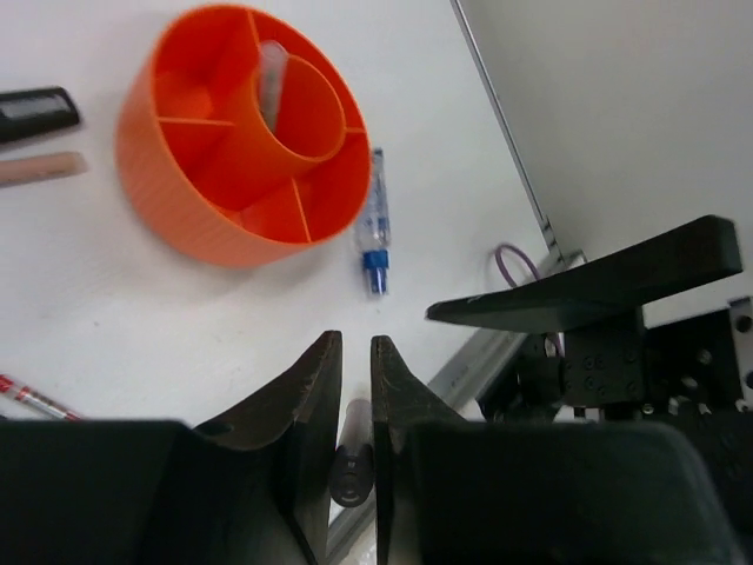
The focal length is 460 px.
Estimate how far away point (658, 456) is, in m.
0.032
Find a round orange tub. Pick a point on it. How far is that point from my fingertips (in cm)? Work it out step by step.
Where the fingertips would meet: at (354, 342), depth ≈ 14.9 cm
Round orange tub: at (237, 193), depth ≈ 29.3 cm
Forward = object depth - fingertip depth = 29.3 - 14.9 = 14.4 cm
Right of the fingertips ≈ -8.1 cm
Down from the fingertips ≈ -7.8 cm
Total distance = √(forward² + right² + down²) = √(14.4² + (-8.1)² + (-7.8)²) = 18.3 cm
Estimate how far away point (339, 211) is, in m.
0.313
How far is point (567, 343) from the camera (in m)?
0.238
